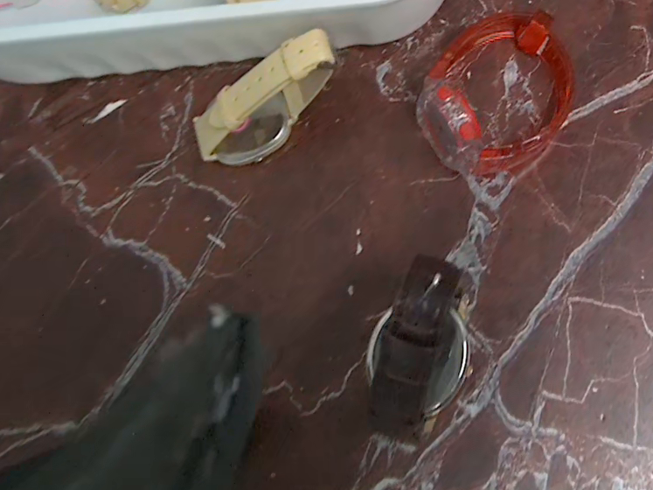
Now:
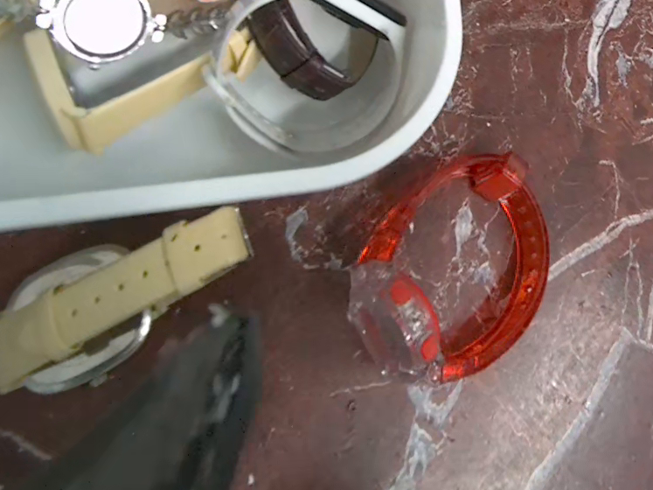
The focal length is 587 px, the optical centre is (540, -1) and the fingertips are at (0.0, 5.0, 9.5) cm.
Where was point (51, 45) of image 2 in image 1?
out of view
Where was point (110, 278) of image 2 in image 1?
[253, 76]
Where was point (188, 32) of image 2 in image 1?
out of view
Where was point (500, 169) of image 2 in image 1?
[530, 21]
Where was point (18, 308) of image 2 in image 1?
[210, 108]
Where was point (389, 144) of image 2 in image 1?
out of view
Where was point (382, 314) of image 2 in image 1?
[434, 110]
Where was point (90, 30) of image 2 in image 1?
out of view
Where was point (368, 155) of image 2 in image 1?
out of view
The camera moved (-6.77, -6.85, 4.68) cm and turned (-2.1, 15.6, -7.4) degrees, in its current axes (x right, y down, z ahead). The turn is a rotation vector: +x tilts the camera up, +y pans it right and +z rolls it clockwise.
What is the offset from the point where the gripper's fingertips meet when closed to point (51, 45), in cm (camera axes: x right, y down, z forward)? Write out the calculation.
Match in image 1: out of view, so can't triangulate
Estimated depth ~ 17.7 cm
Right of the camera = (x - centre x) * depth / focal length = (51 - 540) * 17.7 / 587 = -14.7 cm
Down from the camera = (y - centre y) * depth / focal length = (45 - (-1)) * 17.7 / 587 = 1.4 cm
Offset = (right, down, depth) - fingertips = (-14.7, 1.4, 17.7) - (0.0, 5.0, 9.5) = (-14.7, -3.6, 8.2) cm
Between the fingers? no
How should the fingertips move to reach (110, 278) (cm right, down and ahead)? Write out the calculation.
Match in image 1: (253, 76)
Lens distortion: small
Without the rotation = (253, 76) rotated by (2.1, -15.6, 7.4) degrees = (11, 11)
Disparity in y = 11 - 278 = -267 px
Pixels from centre = 11 - (-1) = 12 px
Depth = (focal length * move down - pixels from centre * move ahead) / disparity = (587 * (-6.85) - 12 * 4.68) / (-267) = (-4020.95 - 56.16) / (-267) = -4077.11 / (-267) = 15.3 cm
Right of the camera ~ -11.2 cm
Down from the camera ~ 6.8 cm
Offset = (right, down, depth) - fingertips = (-11.2, 6.8, 15.3) - (0.0, 5.0, 9.5) = (-11.2, 1.8, 5.8) cm
Between the fingers? no
